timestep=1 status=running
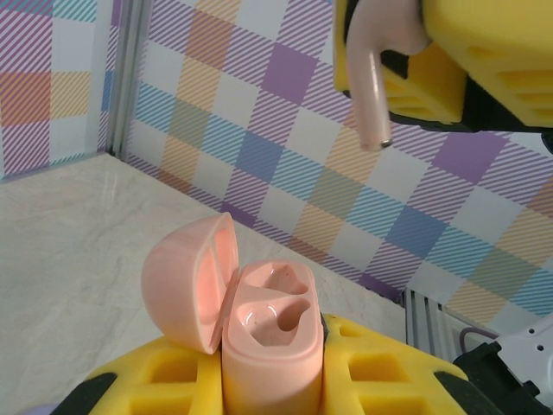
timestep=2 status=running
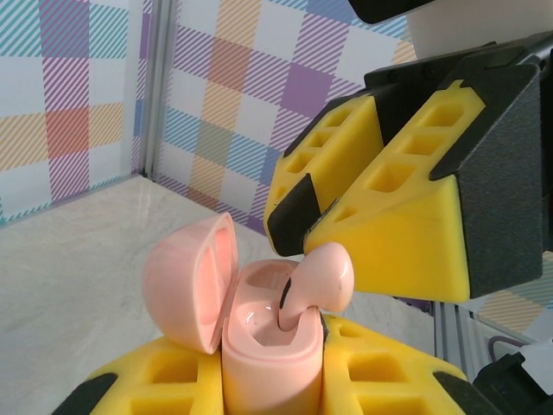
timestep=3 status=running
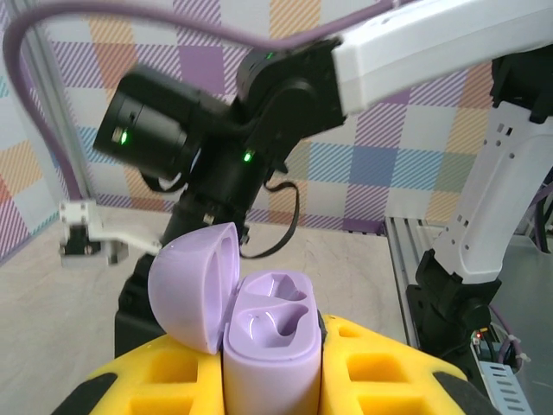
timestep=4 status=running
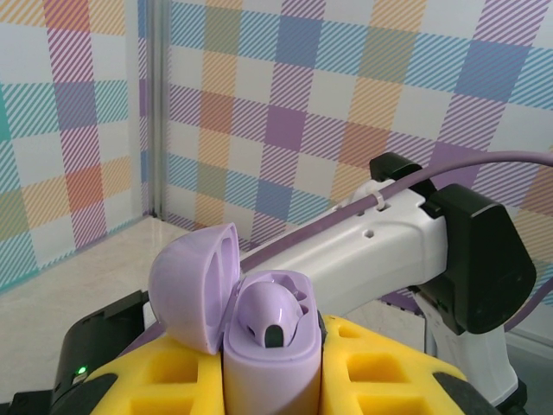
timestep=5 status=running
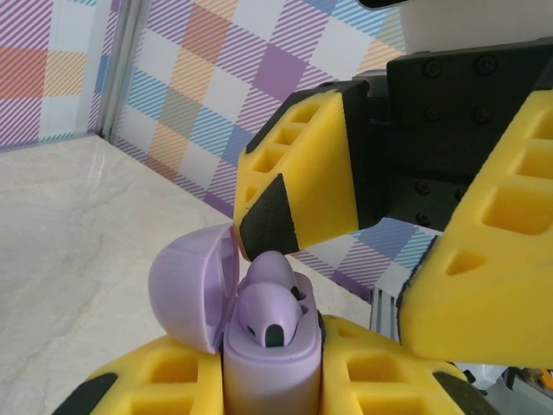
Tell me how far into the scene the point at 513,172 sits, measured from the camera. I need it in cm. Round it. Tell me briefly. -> Somewhere near 7 cm.
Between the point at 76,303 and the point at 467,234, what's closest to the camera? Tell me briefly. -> The point at 467,234, by the look of it.
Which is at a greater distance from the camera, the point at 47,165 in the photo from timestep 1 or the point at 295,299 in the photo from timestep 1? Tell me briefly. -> Farther: the point at 47,165 in the photo from timestep 1
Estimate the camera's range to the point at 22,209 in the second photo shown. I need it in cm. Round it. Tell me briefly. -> It's roughly 60 cm from the lens.
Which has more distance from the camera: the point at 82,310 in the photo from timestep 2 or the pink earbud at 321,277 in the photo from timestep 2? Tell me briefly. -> The point at 82,310 in the photo from timestep 2 is more distant.
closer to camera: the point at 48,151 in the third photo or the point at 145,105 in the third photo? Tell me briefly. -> The point at 145,105 in the third photo.
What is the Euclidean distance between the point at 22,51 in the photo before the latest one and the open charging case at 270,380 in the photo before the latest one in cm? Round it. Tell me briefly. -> 70 cm or so.
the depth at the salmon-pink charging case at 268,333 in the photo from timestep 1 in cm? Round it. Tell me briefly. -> It's roughly 7 cm from the lens.
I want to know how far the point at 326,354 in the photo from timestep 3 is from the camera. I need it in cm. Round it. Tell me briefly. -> Roughly 7 cm.
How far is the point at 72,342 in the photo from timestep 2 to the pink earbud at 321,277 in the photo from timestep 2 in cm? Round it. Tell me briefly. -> My estimate is 45 cm.
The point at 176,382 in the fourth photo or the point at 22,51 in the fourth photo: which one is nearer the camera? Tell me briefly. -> It looks like the point at 176,382 in the fourth photo is nearer.
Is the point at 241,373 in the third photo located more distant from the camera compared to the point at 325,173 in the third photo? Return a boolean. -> False
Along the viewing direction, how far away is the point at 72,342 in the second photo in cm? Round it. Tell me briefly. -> Approximately 41 cm.
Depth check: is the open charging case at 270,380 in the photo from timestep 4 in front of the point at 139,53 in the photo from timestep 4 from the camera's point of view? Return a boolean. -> True
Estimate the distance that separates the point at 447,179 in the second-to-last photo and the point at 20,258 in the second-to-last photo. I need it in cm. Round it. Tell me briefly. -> Looks like 83 cm.
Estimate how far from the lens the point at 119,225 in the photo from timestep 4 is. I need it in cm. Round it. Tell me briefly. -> The point at 119,225 in the photo from timestep 4 sits about 87 cm away.
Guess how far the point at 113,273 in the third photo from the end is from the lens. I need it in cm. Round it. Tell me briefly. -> Somewhere near 60 cm.
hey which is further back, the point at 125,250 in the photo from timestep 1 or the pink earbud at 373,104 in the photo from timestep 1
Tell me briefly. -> The point at 125,250 in the photo from timestep 1 is farther.
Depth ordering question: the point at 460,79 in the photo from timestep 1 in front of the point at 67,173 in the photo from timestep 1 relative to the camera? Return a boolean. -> True
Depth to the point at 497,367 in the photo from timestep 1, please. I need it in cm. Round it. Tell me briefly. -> The depth is 35 cm.
